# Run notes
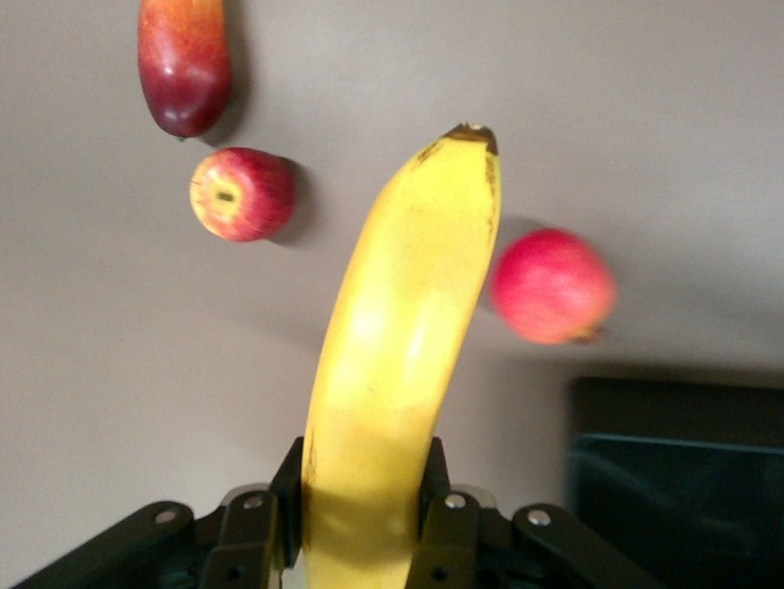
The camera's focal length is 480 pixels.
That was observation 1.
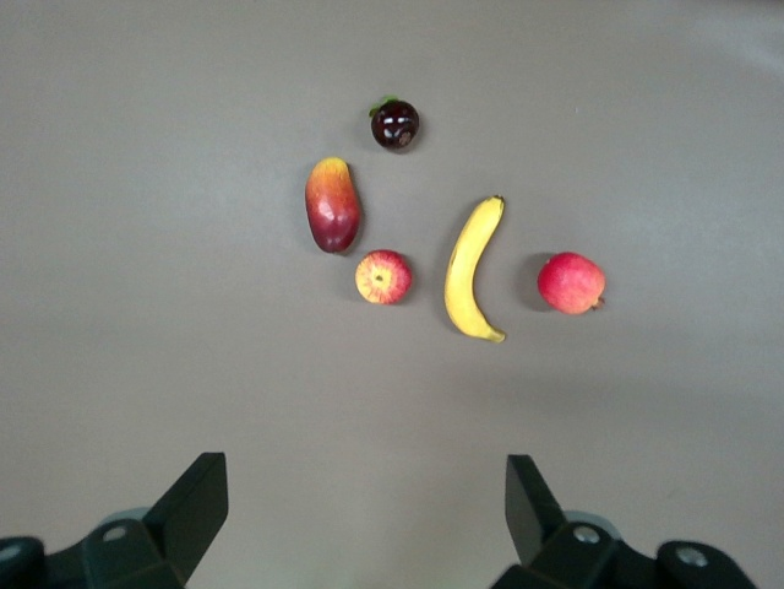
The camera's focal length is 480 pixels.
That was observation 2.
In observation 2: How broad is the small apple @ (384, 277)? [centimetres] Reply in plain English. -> Something like 7.1 cm.
